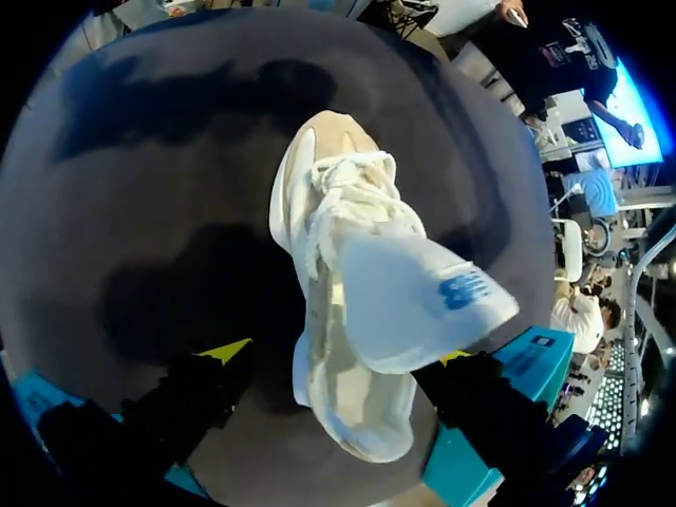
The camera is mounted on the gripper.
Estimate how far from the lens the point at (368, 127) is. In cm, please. 23.1
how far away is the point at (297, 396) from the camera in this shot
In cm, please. 19.2
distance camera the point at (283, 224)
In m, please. 0.178
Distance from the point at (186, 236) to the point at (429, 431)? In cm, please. 44.0
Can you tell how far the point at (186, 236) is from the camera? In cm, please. 16.9
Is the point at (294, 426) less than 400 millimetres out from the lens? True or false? true
